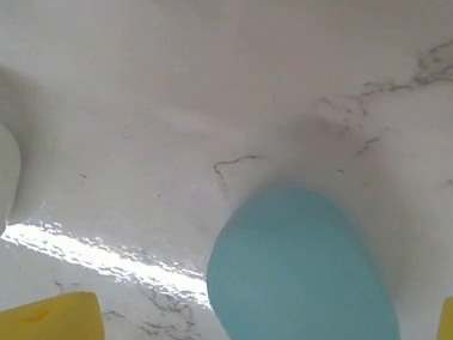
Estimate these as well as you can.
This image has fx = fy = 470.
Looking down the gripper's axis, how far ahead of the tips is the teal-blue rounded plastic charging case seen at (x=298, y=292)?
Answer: 1.6 cm
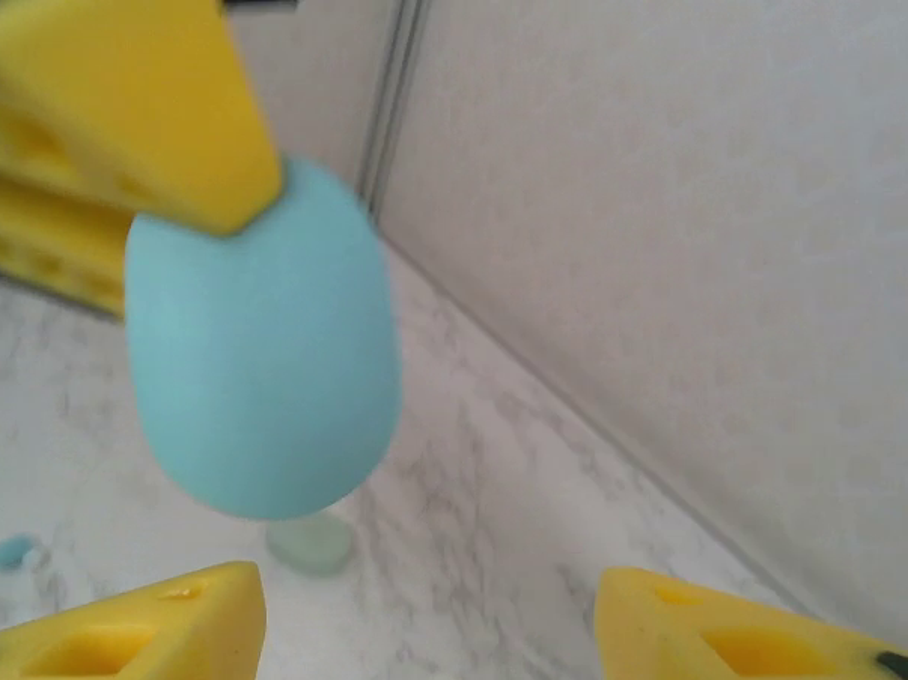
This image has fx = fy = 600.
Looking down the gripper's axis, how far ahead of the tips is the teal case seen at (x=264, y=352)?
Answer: 0.9 cm
